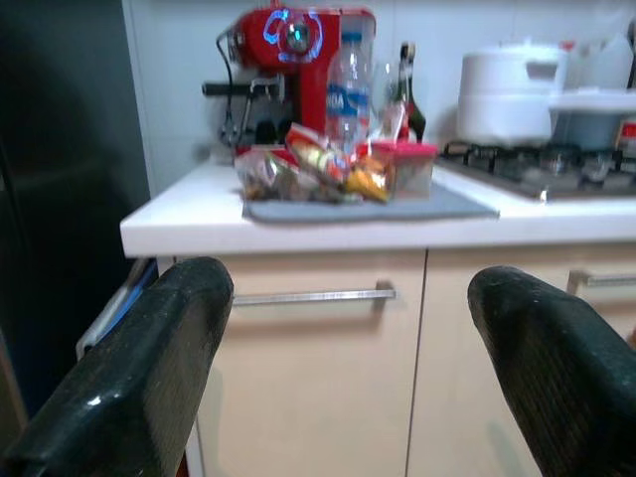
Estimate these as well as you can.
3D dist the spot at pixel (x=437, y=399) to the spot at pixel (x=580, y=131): 606 millimeters
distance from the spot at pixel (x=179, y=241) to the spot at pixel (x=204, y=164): 560 millimeters
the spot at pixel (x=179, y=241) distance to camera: 451 millimeters
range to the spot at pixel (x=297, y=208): 486 millimeters
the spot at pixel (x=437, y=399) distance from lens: 585 millimeters
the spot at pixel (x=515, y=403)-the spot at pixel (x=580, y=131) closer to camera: the spot at pixel (x=515, y=403)
